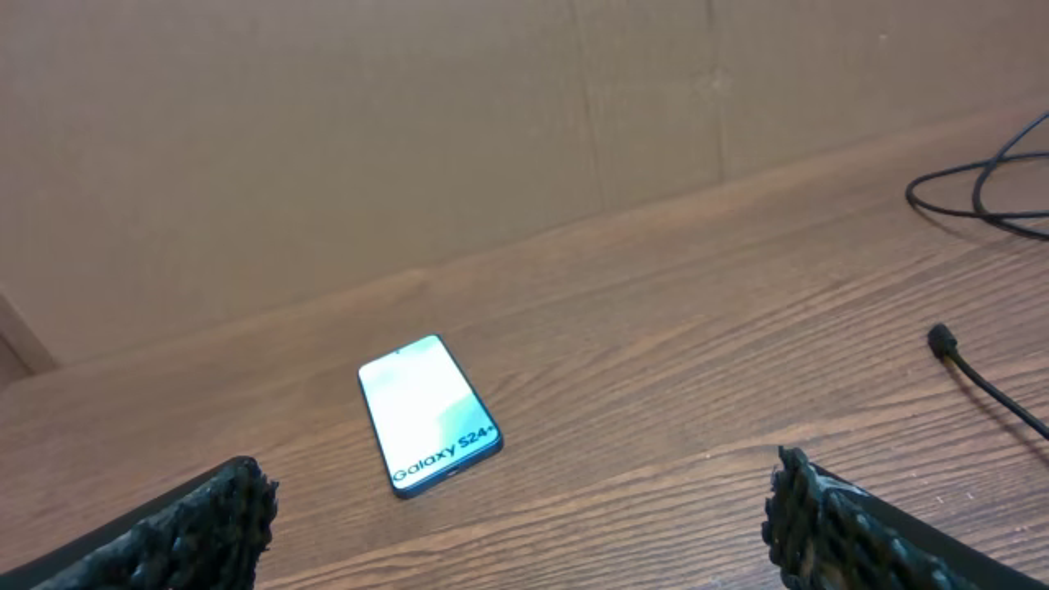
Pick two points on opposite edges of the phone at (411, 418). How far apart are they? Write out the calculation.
Actual size ≈ 7.4 cm
Edges: (377, 436), (472, 388)
Size in pixels = √((472 − 377)² + (436 − 388)²) = 106 px
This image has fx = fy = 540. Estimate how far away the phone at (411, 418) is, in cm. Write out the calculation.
Distance = focal length × actual size ÷ size in pixels = 540 × 7.4 ÷ 106 = 37.7 cm
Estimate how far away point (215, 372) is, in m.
0.524
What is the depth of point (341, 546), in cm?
30.6
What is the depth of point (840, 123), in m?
0.629
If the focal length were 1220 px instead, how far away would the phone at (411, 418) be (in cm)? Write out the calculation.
Distance = focal length × actual size ÷ size in pixels = 1220 × 7.4 ÷ 106 = 85.2 cm
